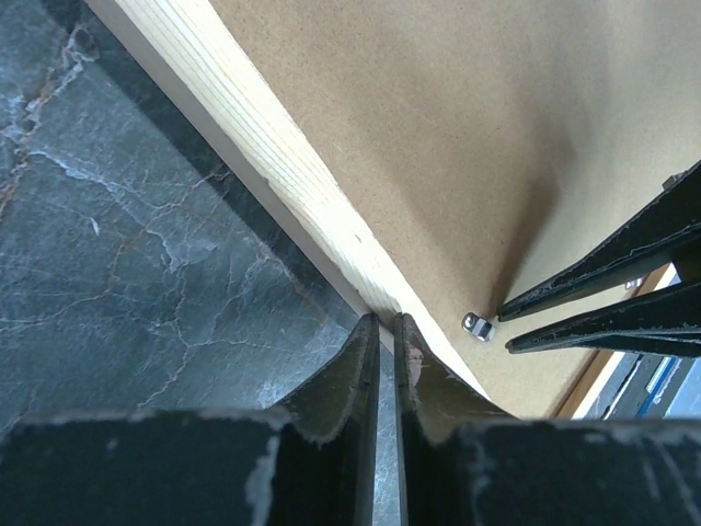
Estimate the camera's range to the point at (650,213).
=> 14.6 centimetres
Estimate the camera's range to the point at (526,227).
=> 19.3 centimetres
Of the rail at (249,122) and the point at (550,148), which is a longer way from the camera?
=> the point at (550,148)
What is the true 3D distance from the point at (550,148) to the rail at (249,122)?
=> 13.4 centimetres
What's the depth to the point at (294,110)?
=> 12.2 centimetres
